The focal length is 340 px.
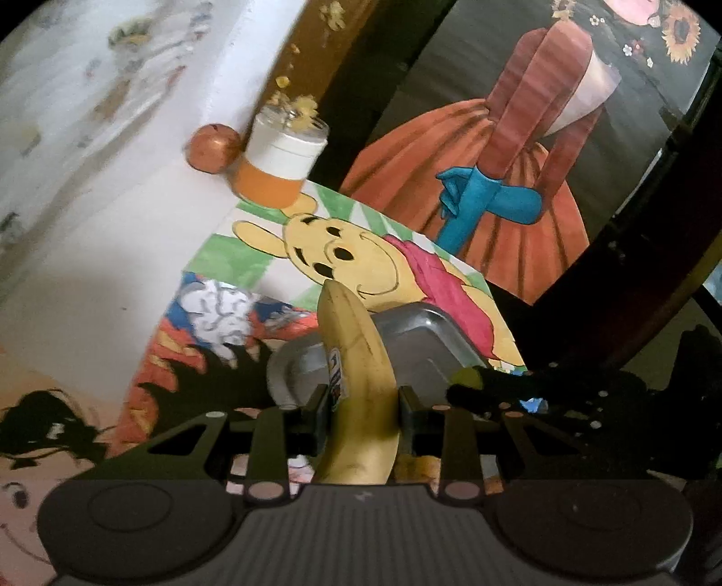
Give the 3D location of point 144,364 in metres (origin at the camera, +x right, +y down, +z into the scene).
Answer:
(-0.128, 0.030, 0.164)

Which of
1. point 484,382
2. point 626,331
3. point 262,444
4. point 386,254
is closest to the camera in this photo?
point 262,444

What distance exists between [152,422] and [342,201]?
0.359m

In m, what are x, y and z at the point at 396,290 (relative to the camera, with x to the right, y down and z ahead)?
(0.035, -0.024, 0.354)

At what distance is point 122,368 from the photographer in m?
0.154

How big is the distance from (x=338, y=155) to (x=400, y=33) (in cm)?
27.3

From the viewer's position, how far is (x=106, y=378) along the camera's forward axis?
14.4 cm

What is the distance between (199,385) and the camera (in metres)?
0.176

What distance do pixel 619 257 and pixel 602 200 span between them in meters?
0.168

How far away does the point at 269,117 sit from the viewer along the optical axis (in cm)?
28.5

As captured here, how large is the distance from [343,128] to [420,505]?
63.6 cm

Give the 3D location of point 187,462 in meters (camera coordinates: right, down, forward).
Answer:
(-0.040, 0.034, 0.064)

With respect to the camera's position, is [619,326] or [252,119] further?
[619,326]

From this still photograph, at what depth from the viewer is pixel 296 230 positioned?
34.7 cm

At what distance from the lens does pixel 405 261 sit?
407mm

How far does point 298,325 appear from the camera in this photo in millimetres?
246

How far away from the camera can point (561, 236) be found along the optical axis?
2.224 ft

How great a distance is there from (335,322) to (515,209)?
0.631m

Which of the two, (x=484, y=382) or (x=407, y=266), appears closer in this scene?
(x=484, y=382)

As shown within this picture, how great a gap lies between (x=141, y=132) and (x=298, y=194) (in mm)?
191

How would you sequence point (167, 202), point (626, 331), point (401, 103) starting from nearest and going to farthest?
point (167, 202)
point (401, 103)
point (626, 331)

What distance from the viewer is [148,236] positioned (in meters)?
0.229

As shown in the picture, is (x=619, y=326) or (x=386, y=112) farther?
(x=619, y=326)
